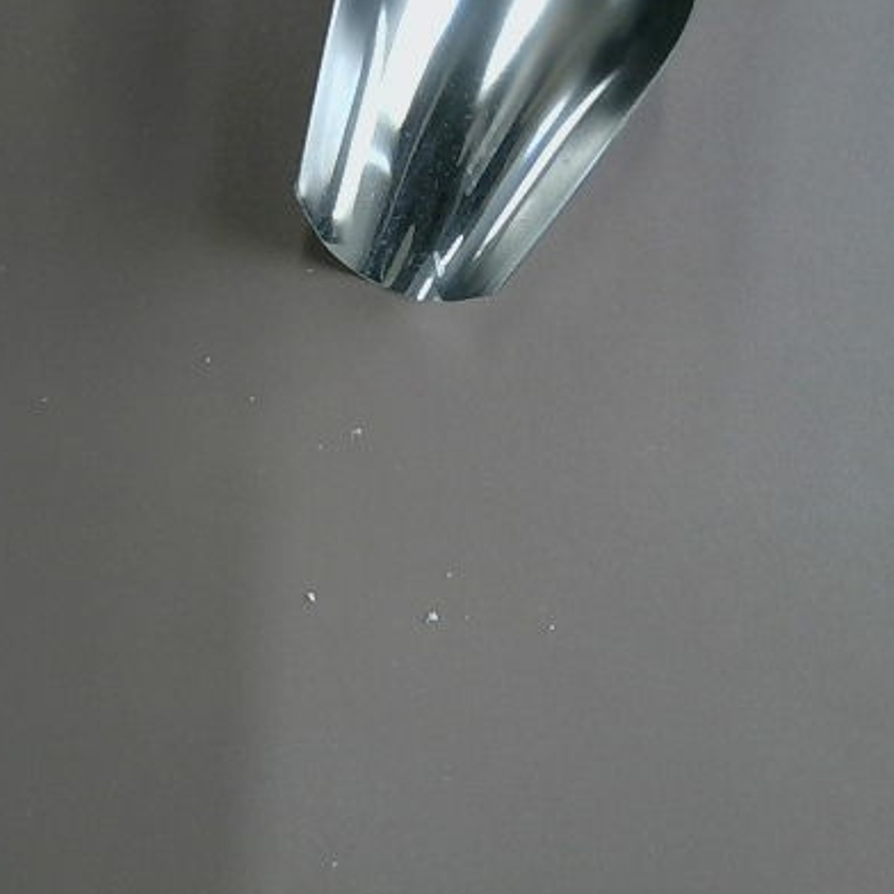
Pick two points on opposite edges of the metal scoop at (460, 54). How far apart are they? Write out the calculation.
Real size ≈ 9.3 cm
Edge pixels: (330, 25), (641, 96)
Apparent size = √((641 − 330)² + (96 − 25)²) = 319 px
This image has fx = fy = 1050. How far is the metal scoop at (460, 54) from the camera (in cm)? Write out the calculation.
Depth = focal length × real size / apparent size = 1050 × 9.3 / 319 = 30.6 cm
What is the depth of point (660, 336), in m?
0.34
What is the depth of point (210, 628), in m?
0.34
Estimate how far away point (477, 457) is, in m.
0.34
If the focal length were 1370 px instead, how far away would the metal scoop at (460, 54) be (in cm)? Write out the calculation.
Depth = focal length × real size / apparent size = 1370 × 9.3 / 319 = 39.9 cm
